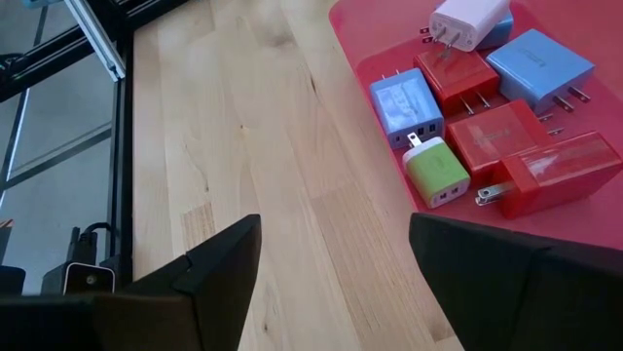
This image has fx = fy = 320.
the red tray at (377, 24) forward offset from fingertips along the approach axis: 237 millimeters
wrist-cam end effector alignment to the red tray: right 53 millimeters, then up 84 millimeters
